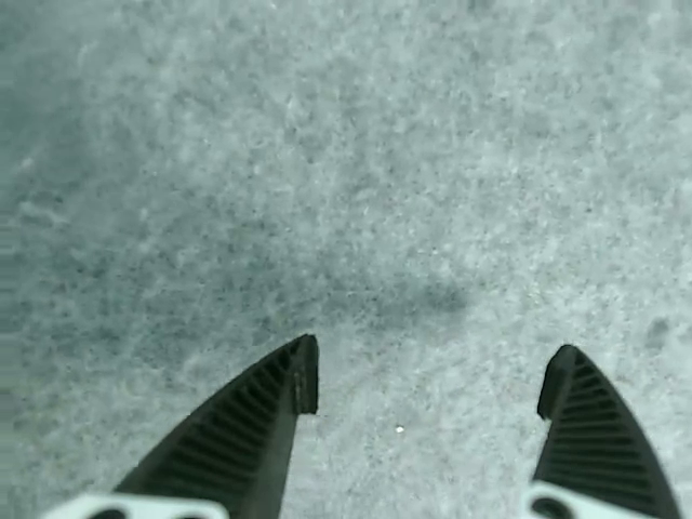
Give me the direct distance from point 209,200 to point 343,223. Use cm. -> It comes to 3.7 centimetres.
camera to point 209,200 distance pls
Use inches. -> That's 5.3 inches.
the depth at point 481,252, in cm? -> Around 14.1 centimetres.
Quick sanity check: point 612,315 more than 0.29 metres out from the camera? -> No
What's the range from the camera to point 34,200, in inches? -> Its depth is about 5.2 inches.
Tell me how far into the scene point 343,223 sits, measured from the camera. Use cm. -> I'd say 13.7 centimetres.
